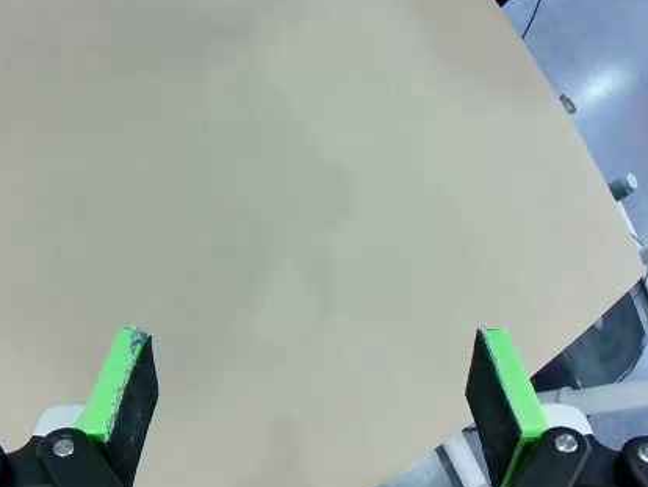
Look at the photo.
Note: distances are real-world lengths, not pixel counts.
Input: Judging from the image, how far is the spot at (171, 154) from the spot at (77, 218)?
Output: Approx. 7.1 cm
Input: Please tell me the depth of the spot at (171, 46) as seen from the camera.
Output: Approx. 36.2 cm
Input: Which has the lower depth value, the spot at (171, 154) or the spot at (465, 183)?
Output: The spot at (171, 154)
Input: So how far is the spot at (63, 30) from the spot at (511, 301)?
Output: Approx. 36.9 cm
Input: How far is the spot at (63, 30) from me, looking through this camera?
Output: Approx. 33.7 cm
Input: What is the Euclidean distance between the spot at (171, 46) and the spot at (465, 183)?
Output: Approx. 23.5 cm
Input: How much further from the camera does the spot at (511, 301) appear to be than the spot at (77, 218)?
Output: Approx. 9.1 cm
